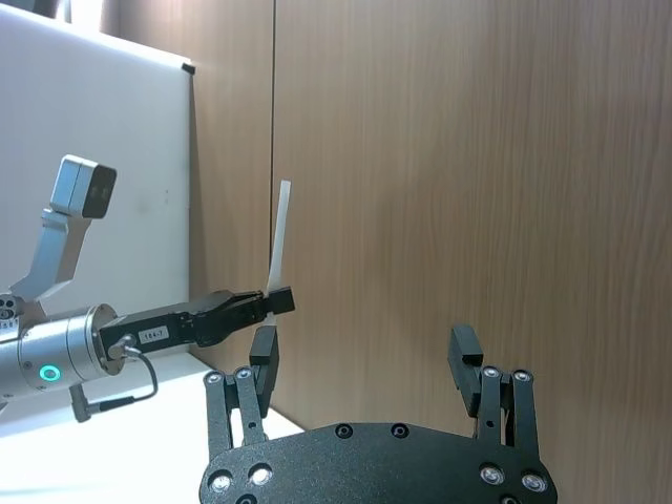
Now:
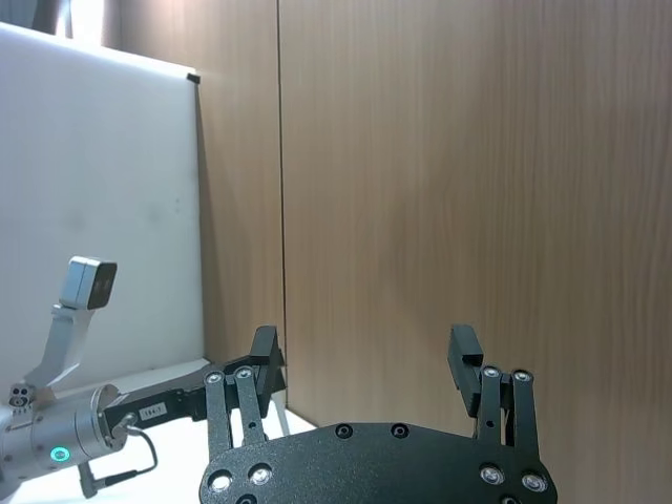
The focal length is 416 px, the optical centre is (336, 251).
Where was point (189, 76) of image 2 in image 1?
[184, 66]
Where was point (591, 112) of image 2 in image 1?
[582, 110]
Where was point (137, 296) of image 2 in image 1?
[121, 286]
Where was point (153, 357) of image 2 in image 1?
hidden
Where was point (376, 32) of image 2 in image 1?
[371, 25]
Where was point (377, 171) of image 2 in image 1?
[367, 166]
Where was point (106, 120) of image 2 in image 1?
[97, 106]
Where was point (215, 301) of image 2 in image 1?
[201, 295]
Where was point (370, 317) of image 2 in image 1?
[354, 314]
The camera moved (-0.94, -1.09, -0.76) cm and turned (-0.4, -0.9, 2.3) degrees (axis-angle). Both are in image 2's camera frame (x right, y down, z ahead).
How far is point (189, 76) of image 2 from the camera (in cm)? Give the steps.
Match in image 1: (184, 66)
Lens distortion: small
Corrected for the turn = (184, 66) rotated by (0.4, 0.9, -2.3) degrees = (184, 70)
Parallax in y = 70 - 76 = -6 px, too small to triangulate
Depth ≈ 91.3 cm
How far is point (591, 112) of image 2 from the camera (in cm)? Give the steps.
Match in image 1: (582, 110)
Lens distortion: small
Corrected for the turn = (582, 110) rotated by (0.4, 0.9, -2.3) degrees = (586, 95)
Parallax in y = 95 - 112 = -17 px
Pixels from centre = 95 - 251 = -156 px
Depth = (focal length × move down - pixels from centre × move ahead) / parallax = (416 × (-1.09) - (-156) × (-0.76)) / (-17) = (-453.44 - 118.56) / (-17) = -572 / (-17) = 33.6 cm
